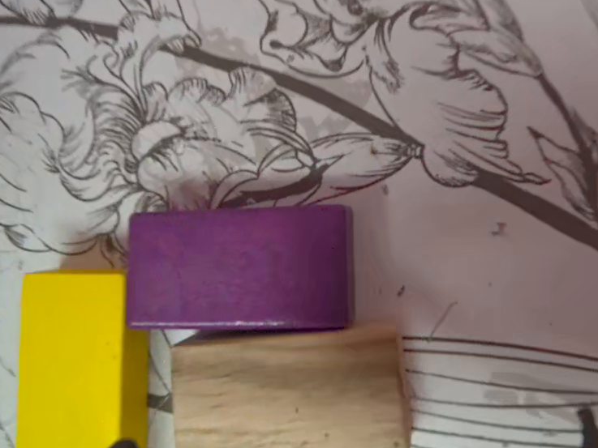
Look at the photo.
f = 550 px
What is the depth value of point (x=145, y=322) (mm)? 155 mm
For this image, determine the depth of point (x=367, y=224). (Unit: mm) 153 mm
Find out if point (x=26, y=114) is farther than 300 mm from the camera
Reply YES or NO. NO
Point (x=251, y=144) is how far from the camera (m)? 0.161 m
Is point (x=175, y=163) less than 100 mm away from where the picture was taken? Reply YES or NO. NO
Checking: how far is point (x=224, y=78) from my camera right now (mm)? 163 mm
